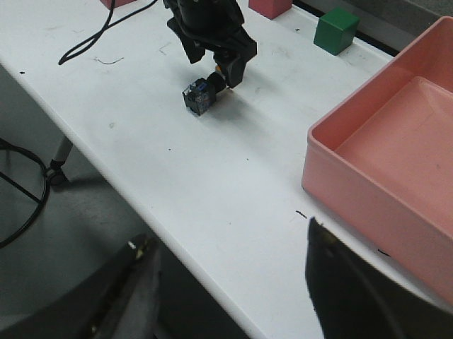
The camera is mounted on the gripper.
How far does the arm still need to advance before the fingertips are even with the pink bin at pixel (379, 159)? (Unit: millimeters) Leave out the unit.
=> 334
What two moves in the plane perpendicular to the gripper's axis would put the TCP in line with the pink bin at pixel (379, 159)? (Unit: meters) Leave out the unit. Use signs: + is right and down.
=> +0.198, +0.088
